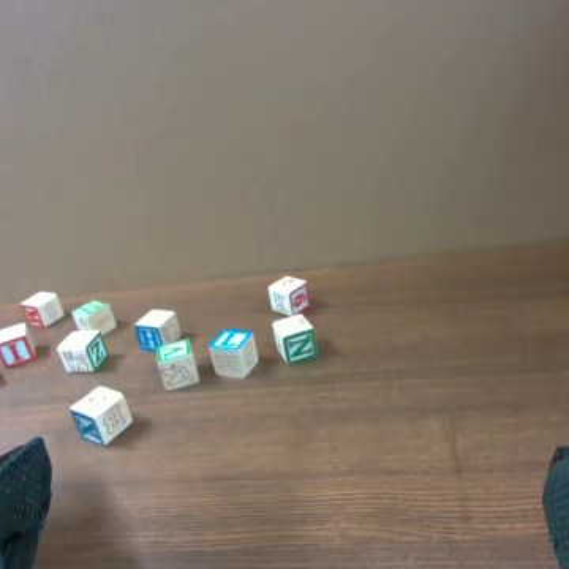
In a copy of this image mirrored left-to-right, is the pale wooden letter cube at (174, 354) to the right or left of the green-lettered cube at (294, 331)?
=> right
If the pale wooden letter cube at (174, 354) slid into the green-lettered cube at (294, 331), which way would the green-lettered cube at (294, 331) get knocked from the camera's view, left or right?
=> right
